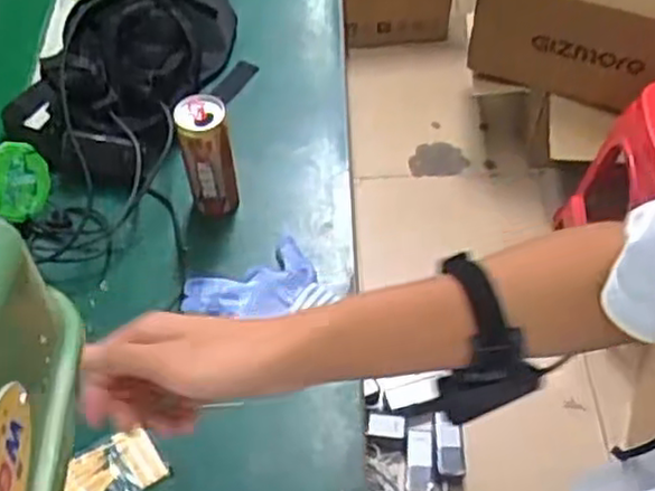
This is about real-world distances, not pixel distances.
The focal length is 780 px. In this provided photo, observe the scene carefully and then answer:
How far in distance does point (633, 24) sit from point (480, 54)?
1.058ft

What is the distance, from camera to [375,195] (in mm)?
2003

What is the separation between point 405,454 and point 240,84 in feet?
2.60

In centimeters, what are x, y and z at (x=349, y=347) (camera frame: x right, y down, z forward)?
(1.4, 6.3, 48.0)

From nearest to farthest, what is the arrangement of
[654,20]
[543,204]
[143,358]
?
1. [143,358]
2. [654,20]
3. [543,204]

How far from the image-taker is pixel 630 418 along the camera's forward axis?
1.51 meters

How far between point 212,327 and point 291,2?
2.756ft

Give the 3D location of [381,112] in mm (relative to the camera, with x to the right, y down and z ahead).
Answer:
(145, -359, 2106)

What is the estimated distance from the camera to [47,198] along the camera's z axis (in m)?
0.92

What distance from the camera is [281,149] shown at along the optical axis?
1.00 metres

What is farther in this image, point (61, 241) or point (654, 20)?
point (654, 20)

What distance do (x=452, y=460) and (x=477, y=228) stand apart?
2.358 ft

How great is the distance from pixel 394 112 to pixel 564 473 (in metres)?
1.04

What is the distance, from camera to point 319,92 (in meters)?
1.08

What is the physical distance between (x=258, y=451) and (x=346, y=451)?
87mm

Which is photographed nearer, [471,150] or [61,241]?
[61,241]

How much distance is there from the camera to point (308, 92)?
1.09 meters

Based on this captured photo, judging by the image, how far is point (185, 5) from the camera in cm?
109.0

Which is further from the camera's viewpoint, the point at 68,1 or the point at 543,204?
the point at 543,204

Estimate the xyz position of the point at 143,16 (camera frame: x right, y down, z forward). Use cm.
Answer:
(-24.4, -30.6, 104.2)

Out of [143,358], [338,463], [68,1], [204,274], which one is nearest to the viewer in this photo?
[143,358]

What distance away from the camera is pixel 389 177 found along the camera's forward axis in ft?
6.63

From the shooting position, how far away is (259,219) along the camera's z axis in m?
0.93
